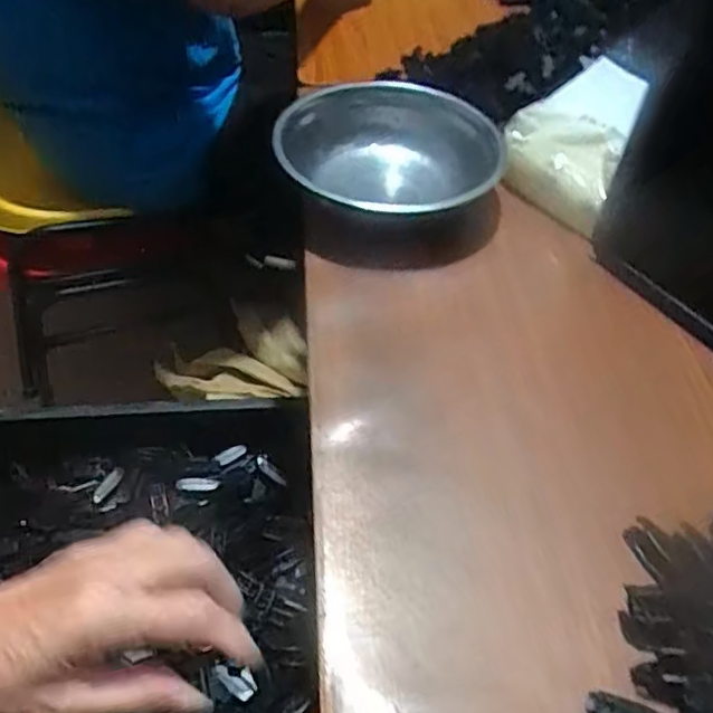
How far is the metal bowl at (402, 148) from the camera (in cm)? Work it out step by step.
Edge pixels: (272, 148), (504, 148)
Actual size ≈ 22.1 cm
Size in pixels = 504 − 272 = 232 px
Focal length ≈ 670 px
Distance from the camera = focal length × actual size ÷ size in pixels = 670 × 22.1 ÷ 232 = 63.8 cm
